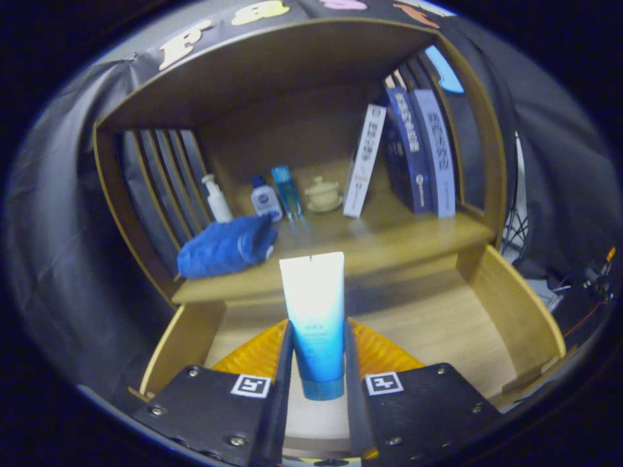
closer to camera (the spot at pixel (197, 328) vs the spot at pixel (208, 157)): The spot at pixel (197, 328).
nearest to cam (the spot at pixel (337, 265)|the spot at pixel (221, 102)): The spot at pixel (337, 265).
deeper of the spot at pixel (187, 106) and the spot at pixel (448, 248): The spot at pixel (187, 106).
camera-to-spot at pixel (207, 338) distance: 0.31 m.
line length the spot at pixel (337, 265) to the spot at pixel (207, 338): 0.34 m.
